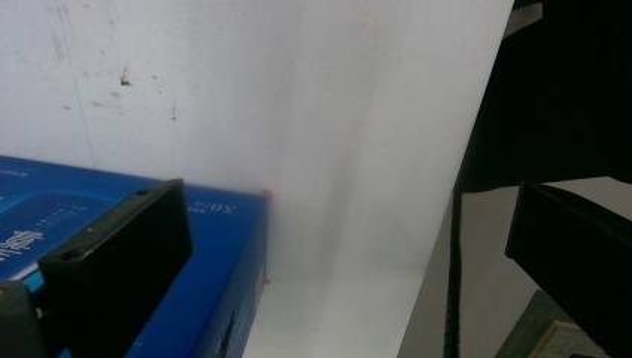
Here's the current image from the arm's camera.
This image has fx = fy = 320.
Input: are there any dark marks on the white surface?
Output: yes, there are a few small dark marks on it.
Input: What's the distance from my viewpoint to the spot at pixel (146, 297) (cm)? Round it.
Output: 8 cm
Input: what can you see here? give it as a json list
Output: ["blue box", "white surface", "black gripper fingers", "black cord or strap", "dark cloth-like thing"]
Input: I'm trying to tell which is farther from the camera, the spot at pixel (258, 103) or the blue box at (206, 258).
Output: the spot at pixel (258, 103)
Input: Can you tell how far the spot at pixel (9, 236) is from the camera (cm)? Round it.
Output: 19 cm
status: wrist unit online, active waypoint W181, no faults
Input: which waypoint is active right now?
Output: W181
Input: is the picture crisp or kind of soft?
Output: a bit soft and grainy
